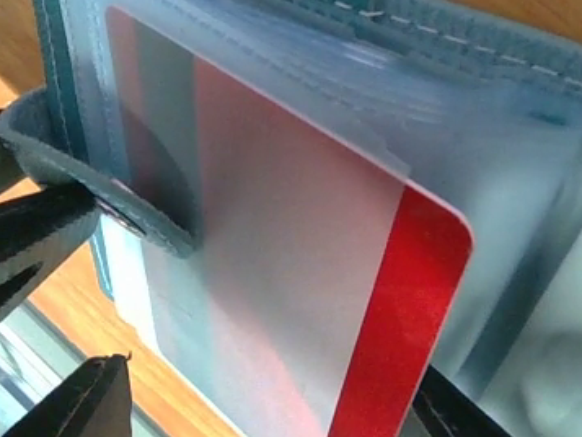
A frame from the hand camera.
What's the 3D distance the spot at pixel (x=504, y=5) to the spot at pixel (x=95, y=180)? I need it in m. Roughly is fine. 0.07 m
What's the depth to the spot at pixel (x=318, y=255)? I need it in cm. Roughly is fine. 8 cm
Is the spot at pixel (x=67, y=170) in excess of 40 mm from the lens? yes
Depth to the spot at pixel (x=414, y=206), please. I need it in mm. 64 mm
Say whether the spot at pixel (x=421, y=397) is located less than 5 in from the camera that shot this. yes
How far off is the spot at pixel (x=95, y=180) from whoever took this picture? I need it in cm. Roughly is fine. 10 cm
